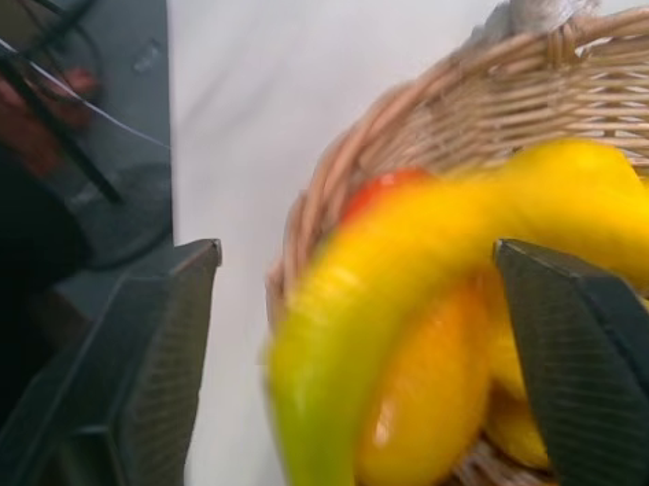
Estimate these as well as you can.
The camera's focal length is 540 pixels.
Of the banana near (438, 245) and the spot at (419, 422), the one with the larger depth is the spot at (419, 422).
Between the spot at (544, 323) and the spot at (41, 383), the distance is 7 cm.
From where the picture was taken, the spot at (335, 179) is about 17 cm away.
